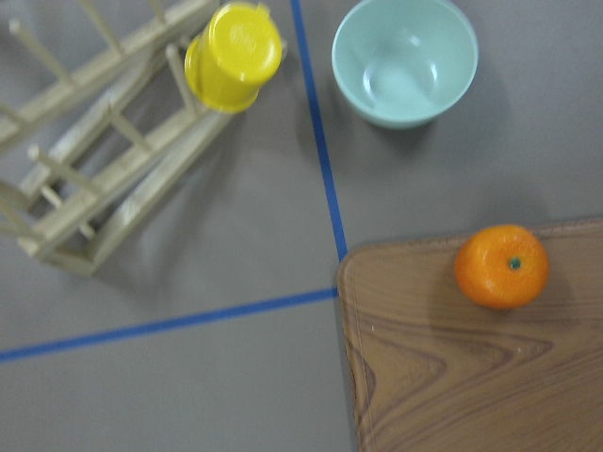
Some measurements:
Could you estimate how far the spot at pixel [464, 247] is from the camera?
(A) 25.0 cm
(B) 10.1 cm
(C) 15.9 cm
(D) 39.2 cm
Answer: (D) 39.2 cm
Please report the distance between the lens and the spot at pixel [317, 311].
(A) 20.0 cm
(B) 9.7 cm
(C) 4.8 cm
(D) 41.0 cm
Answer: (D) 41.0 cm
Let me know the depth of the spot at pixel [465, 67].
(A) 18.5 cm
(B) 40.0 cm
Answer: (B) 40.0 cm
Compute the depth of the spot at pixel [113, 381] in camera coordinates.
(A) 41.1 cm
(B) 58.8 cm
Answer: (A) 41.1 cm
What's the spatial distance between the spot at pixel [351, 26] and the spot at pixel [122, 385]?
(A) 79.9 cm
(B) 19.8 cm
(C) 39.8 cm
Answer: (C) 39.8 cm
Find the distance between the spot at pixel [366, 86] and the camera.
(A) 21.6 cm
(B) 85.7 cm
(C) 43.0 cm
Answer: (C) 43.0 cm
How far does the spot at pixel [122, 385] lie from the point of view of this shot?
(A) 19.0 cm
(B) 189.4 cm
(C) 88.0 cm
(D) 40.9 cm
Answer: (D) 40.9 cm
